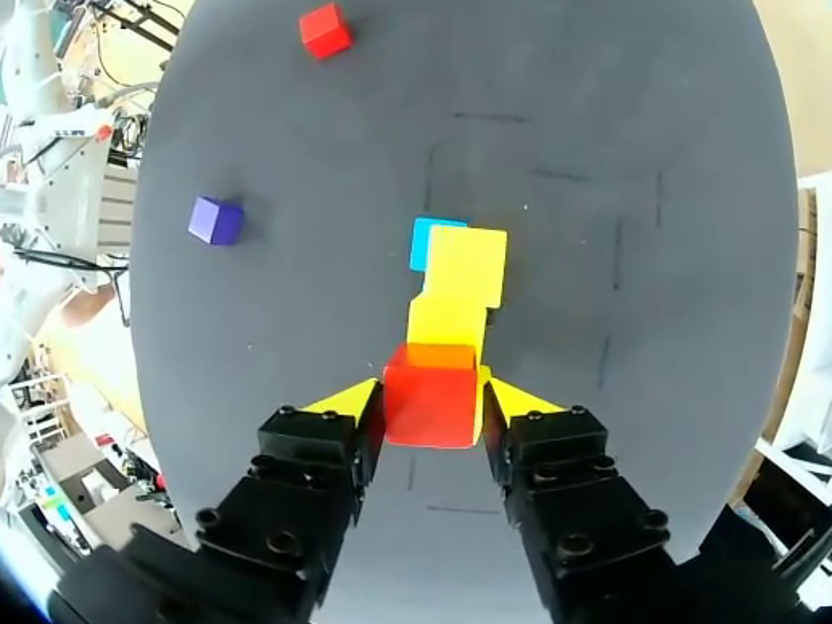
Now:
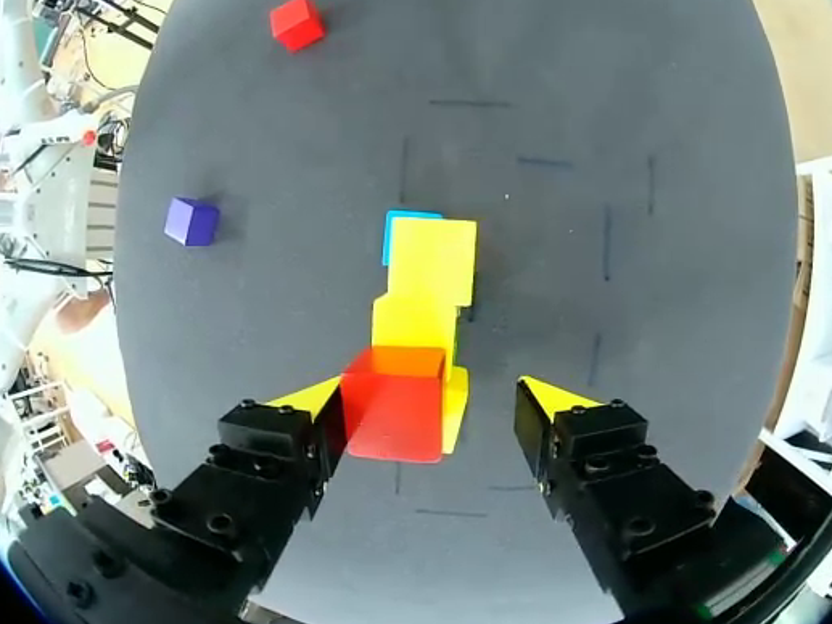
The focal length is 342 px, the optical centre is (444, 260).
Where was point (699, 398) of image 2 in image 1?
[701, 401]
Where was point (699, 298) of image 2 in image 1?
[702, 306]
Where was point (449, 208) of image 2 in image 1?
[473, 216]
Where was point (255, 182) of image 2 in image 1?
[280, 185]
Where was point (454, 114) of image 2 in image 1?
[477, 127]
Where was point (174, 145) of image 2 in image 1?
[197, 145]
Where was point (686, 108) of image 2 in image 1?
[694, 125]
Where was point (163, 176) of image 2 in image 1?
[184, 174]
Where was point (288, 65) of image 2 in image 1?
[315, 71]
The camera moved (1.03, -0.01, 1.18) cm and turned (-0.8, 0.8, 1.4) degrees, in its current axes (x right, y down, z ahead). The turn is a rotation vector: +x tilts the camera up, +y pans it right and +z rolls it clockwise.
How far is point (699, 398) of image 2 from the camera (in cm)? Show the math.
In image 1: (701, 401)
Lens distortion: too large to triangulate
Depth ≈ 19.3 cm
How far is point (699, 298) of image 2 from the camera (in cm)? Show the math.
In image 1: (702, 306)
Lens distortion: too large to triangulate
Depth ≈ 19.0 cm
